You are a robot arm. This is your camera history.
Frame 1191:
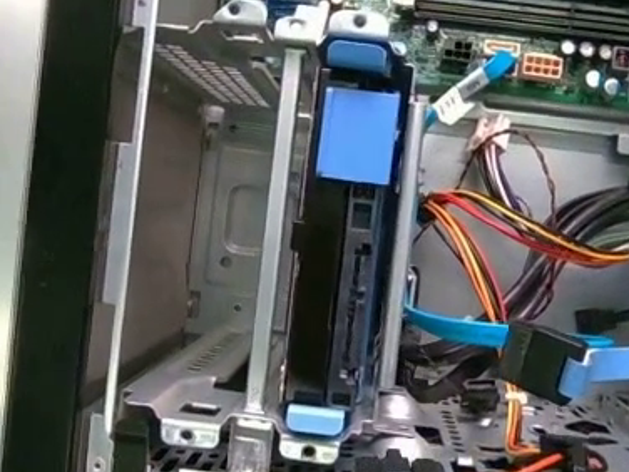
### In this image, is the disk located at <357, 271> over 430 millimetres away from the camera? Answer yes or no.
no

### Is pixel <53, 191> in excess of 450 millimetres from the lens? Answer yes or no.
no

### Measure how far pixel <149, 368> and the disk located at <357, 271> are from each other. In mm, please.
Straight line: 120 millimetres.

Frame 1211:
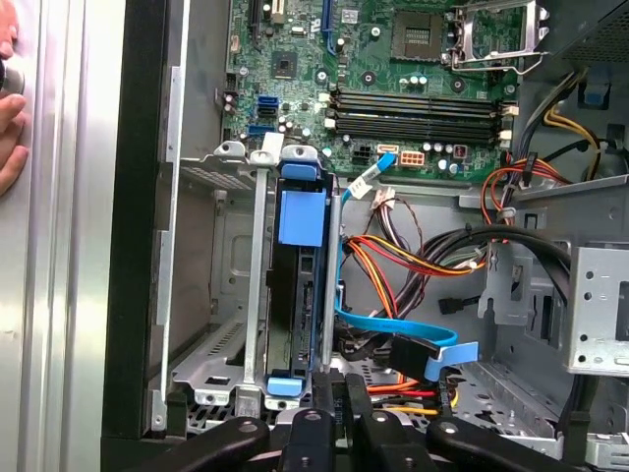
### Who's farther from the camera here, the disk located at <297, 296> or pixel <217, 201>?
That's pixel <217, 201>.

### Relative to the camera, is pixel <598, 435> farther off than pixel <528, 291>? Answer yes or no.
no

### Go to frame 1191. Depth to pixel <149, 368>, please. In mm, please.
Somewhere near 274 millimetres.

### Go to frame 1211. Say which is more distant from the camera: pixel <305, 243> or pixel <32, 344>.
Pixel <32, 344> is further.

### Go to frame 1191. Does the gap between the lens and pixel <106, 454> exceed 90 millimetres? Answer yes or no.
yes

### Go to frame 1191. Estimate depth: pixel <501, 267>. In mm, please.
I'd say 332 millimetres.

